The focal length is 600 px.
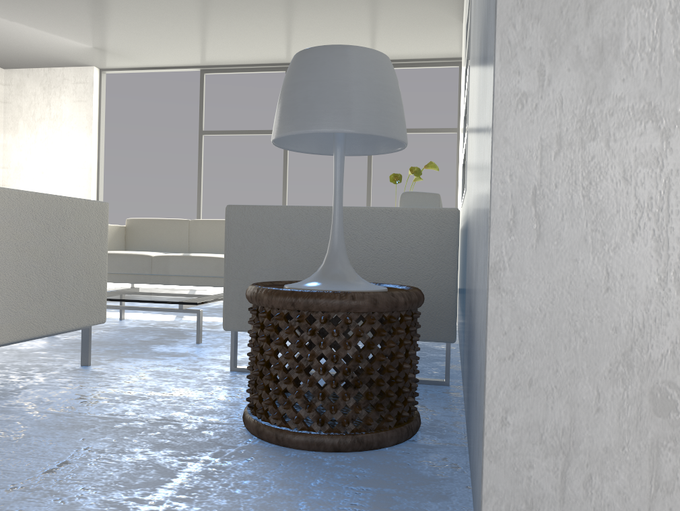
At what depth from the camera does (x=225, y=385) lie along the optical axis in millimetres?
1911

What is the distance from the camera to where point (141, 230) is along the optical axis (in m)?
4.95

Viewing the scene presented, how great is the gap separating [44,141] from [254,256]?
6155mm

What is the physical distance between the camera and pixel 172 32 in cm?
578

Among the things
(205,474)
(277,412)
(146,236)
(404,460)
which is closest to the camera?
(205,474)

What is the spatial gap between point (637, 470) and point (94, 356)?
6.75 feet

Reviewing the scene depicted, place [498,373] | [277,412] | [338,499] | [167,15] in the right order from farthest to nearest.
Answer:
[167,15], [277,412], [338,499], [498,373]

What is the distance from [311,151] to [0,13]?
17.0 feet

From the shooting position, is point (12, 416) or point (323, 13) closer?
point (12, 416)

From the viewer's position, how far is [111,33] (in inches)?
231

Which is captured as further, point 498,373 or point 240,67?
point 240,67

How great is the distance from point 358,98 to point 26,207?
1.05 metres

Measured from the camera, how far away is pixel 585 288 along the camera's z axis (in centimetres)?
82

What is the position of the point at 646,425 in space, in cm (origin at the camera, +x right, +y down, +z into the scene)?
(41, 23, 80)

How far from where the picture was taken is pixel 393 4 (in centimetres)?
500

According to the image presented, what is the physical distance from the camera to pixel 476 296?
1.17 m

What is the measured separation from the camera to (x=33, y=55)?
6638mm

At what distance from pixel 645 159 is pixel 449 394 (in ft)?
4.01

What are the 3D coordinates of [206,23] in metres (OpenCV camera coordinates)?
(-1.24, -2.15, 5.55)

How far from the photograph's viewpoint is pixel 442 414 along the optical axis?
164 centimetres

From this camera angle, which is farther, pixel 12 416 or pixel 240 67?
pixel 240 67

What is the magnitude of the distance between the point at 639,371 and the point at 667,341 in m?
0.05

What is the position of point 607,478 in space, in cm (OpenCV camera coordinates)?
(36, 30, 81)
